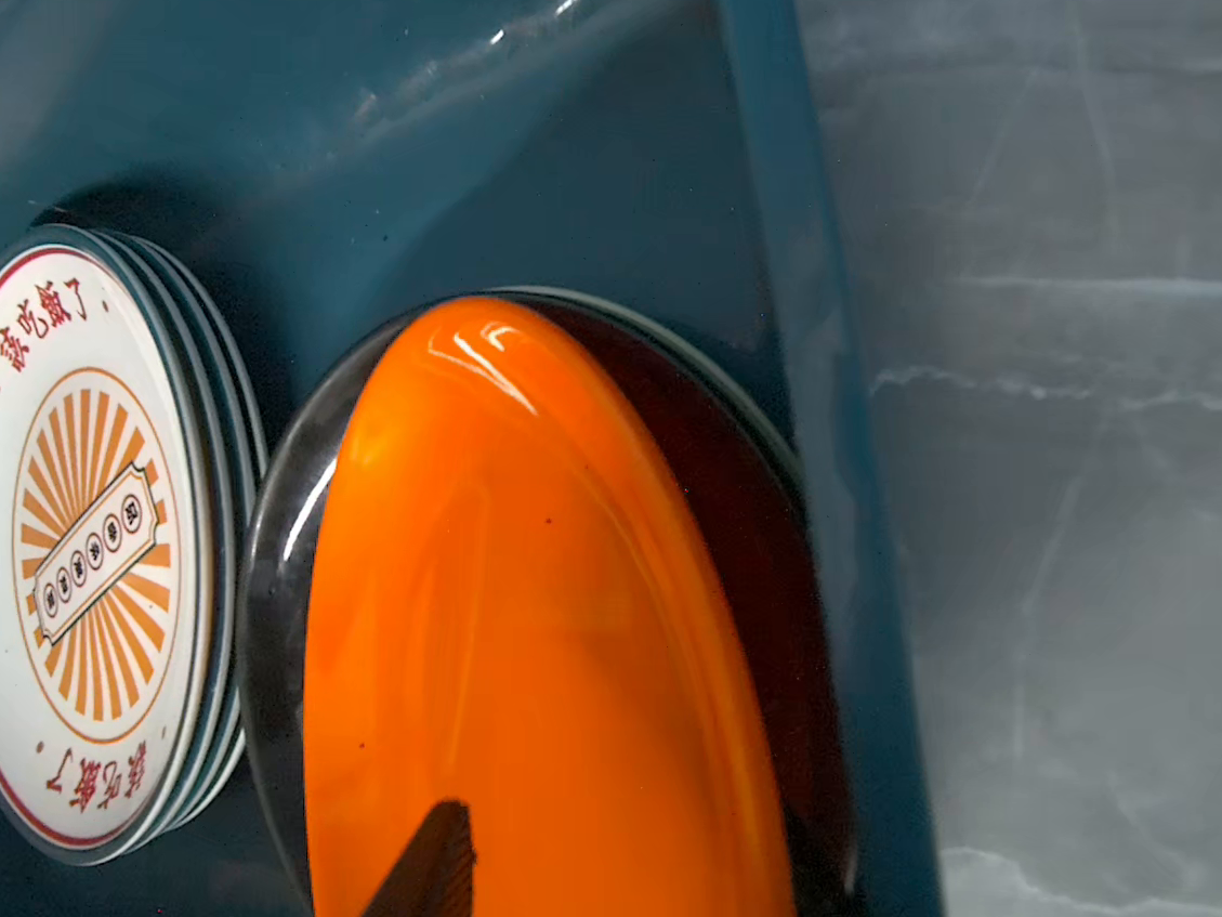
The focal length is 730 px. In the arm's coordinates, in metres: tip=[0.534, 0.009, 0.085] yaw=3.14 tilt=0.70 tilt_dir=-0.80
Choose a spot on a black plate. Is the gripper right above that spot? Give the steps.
Black plate: pixel (267, 525)
Where the gripper would land: (765, 681)
Gap right in the image ≈ -0.115 m
Gap up in the image ≈ 0.028 m
Image right, in the arm's axes = (cos(yaw), sin(yaw)) = (cos(3.14), sin(3.14)) = (-1.000, 0.002)
Image up, in the arm's axes = (-sin(yaw), cos(yaw)) = (-0.002, -1.000)
Move = gap right × image right + gap up × image up = -0.115 × (-1.000, 0.002) + 0.028 × (-0.002, -1.000) = (0.115, -0.028) m
New position = tip + move = (0.534, 0.009) + (0.115, -0.028) = (0.649, -0.019) m
Distance to move = √(0.115² + (-0.028)²) = 0.118 m
Lined up (within 0.02 m)? 0.118 ≥ 0.02, so no
